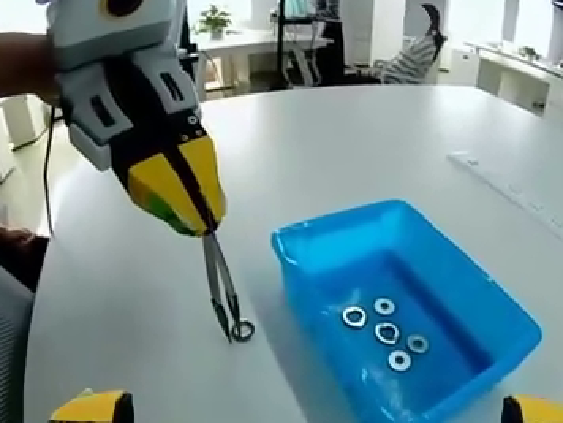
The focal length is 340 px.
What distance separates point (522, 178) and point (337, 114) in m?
0.363

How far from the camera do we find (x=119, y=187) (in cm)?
42.8

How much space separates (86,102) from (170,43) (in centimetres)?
7.2

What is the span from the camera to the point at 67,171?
0.501m

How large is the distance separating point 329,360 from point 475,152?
46.4 cm

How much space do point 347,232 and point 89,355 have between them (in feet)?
0.760

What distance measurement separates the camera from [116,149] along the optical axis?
0.503 ft

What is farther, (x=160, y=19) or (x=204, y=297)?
(x=204, y=297)

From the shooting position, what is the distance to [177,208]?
15.7 centimetres

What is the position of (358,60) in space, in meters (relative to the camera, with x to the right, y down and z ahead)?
(0.990, -2.095, 4.195)

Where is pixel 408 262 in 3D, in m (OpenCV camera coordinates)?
(0.109, 0.042, 0.270)

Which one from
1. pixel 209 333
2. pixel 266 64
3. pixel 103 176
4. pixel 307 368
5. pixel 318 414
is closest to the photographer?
pixel 318 414

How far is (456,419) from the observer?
0.523ft

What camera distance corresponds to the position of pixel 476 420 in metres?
0.155

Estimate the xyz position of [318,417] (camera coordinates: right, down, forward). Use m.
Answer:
(0.020, 0.124, 0.174)

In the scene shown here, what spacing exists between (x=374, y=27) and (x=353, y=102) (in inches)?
160.39

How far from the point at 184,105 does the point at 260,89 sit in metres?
2.847

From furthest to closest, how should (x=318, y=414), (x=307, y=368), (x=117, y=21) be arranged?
1. (x=307, y=368)
2. (x=318, y=414)
3. (x=117, y=21)

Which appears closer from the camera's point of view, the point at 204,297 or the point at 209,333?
the point at 209,333

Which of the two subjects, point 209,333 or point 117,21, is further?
point 209,333

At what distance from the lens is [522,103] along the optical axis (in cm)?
259.4

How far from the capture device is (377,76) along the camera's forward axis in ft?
6.810

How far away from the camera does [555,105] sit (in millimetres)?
1764
